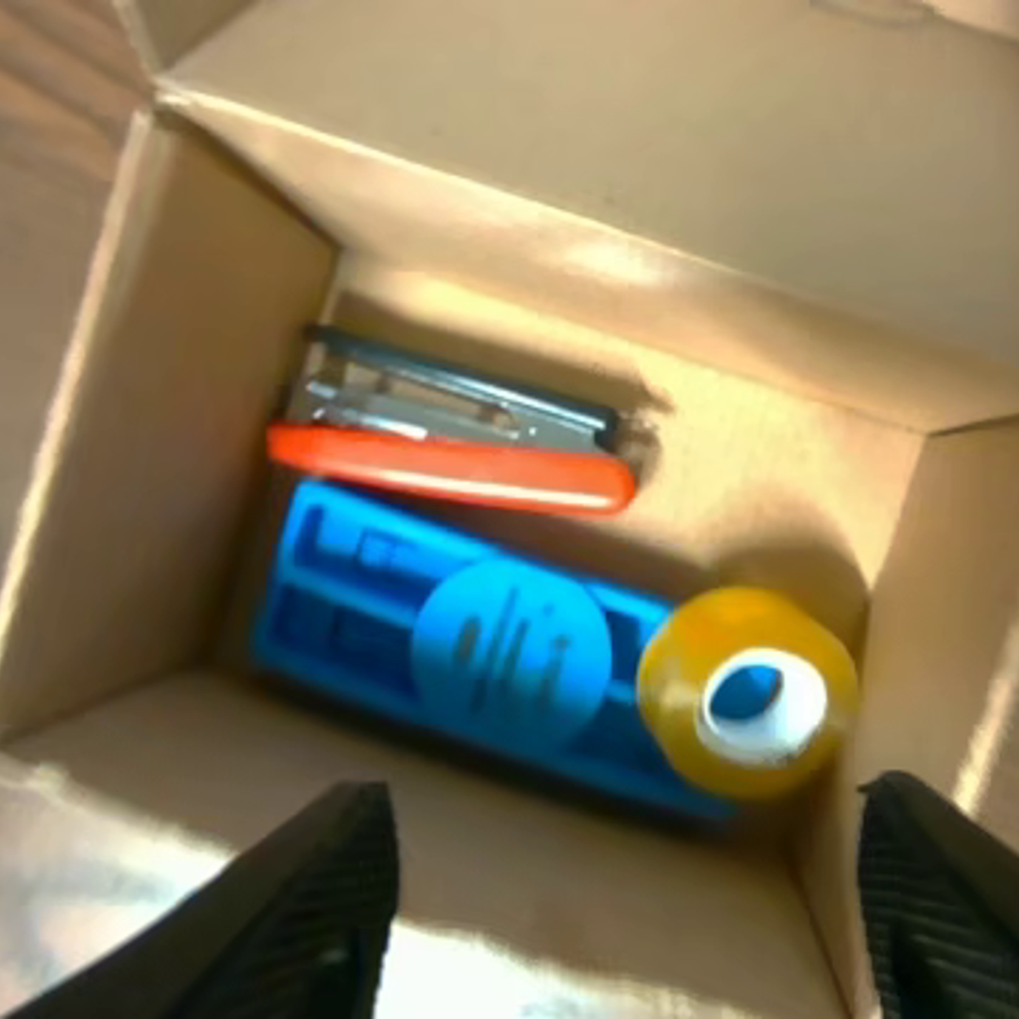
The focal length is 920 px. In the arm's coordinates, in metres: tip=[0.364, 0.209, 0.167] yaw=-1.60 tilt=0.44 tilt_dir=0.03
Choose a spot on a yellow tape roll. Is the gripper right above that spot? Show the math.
Yellow tape roll: pixel (737, 632)
Spot straight below the gripper: (637, 636)
Error right in the image: about 0.026 m
Error up in the image: about 0.003 m
Image right, in the arm's axes = (cos(yaw), sin(yaw)) = (cos(-1.60), sin(-1.60)) = (-0.029, -1.000)
Image up, in the arm's axes = (-sin(yaw), cos(yaw)) = (1.000, -0.029)
Move = error right * image right + error up * image up = 0.026 * (-0.029, -1.000) + 0.003 * (1.000, -0.029) = (0.002, -0.026) m
New position = tip + move = (0.364, 0.209) + (0.002, -0.026) = (0.366, 0.183) m
Length of the move = sqrt(0.002^2 + (-0.026)^2) = 0.026 m
Lined up (within 0.02 m)? 0.026 >= 0.02, so no
